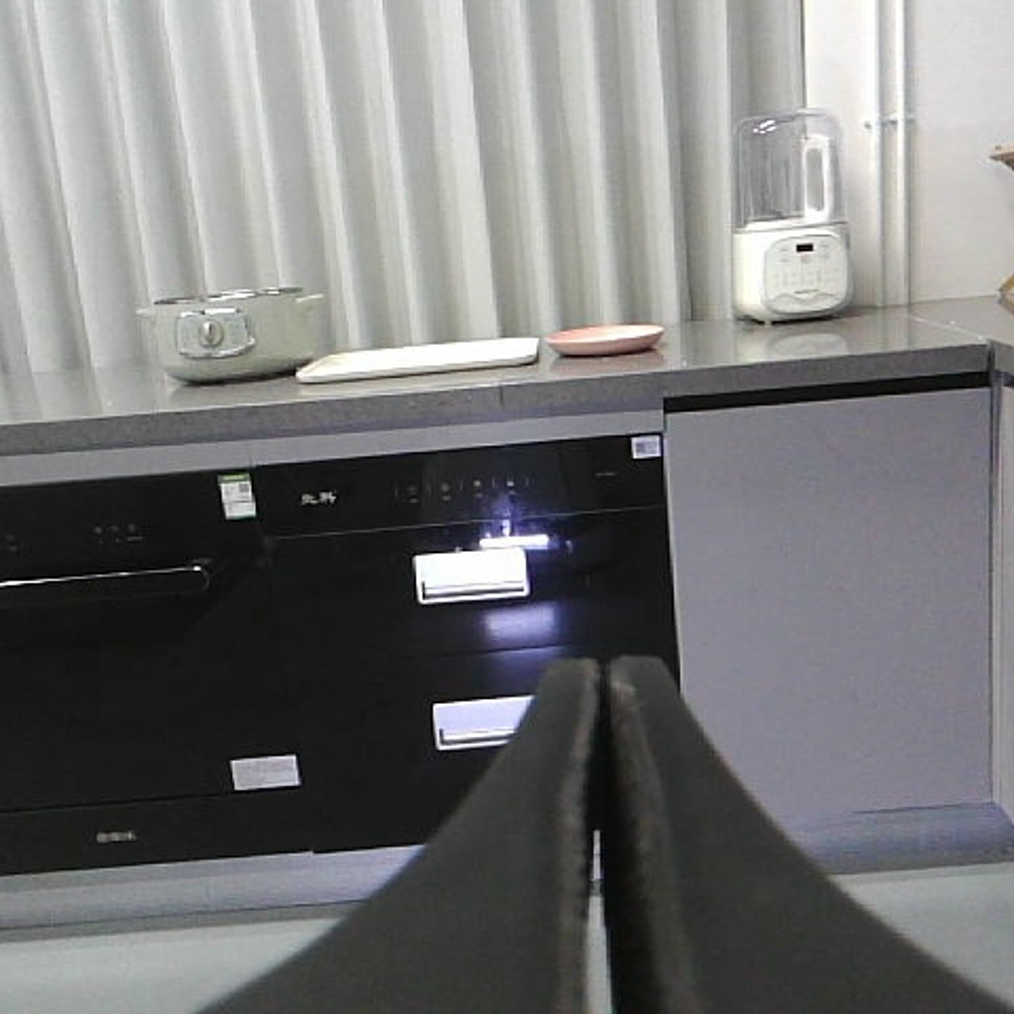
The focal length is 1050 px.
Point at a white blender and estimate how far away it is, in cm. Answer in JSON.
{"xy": [791, 233], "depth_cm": 182.6}
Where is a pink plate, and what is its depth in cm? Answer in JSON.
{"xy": [609, 339], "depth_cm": 163.7}
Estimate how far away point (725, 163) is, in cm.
202.2
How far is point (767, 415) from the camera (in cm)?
147.4
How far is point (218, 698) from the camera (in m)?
1.575
